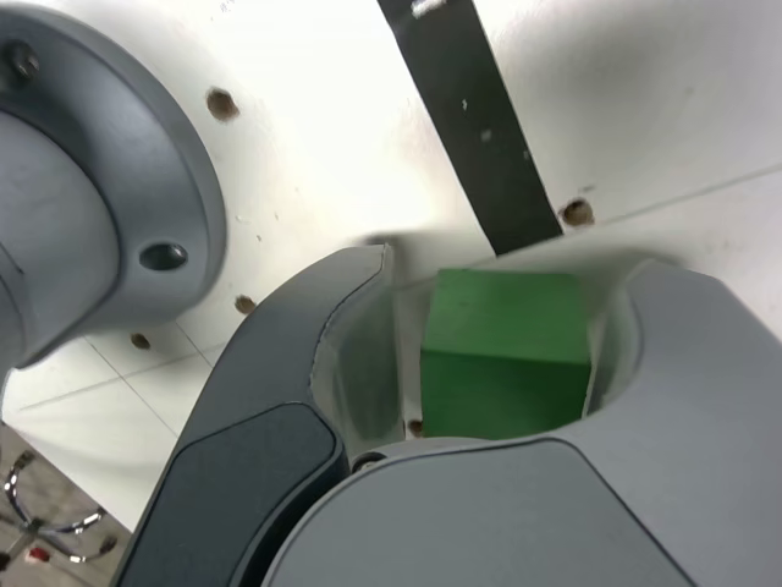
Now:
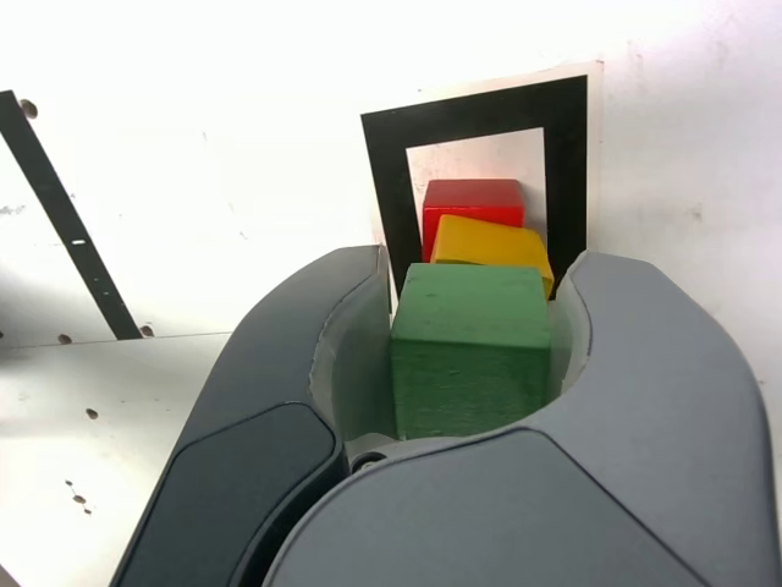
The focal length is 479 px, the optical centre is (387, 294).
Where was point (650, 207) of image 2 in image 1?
out of view
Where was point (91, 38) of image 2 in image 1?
out of view
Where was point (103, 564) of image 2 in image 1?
out of view
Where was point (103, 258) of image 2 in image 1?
[491, 30]
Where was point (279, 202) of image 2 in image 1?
out of view
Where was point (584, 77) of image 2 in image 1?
out of view
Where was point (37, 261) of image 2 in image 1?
[322, 101]
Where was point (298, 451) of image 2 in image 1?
on the gripper
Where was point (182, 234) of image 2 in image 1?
out of view
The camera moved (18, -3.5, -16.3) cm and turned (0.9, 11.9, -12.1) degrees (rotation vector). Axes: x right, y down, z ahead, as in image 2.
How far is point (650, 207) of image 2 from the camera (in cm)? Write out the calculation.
In image 1: out of view, so can't triangulate
Depth by eye ≈ 21.9 cm
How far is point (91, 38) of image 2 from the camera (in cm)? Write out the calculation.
In image 1: out of view, so can't triangulate
Depth by eye ≈ 21.8 cm
